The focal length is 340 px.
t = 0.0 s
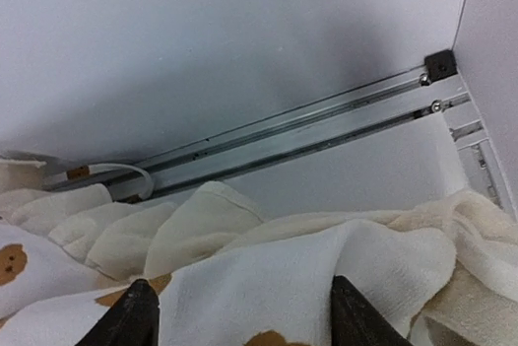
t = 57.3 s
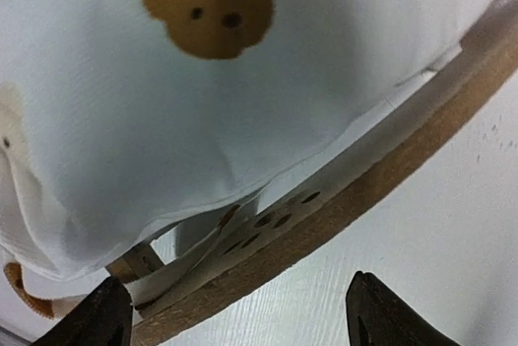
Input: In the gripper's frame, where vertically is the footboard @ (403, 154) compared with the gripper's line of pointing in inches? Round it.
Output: 1 up
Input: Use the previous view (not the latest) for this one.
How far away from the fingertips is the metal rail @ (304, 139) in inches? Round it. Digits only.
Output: 9
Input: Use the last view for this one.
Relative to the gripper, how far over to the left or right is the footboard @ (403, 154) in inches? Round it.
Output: 2 right
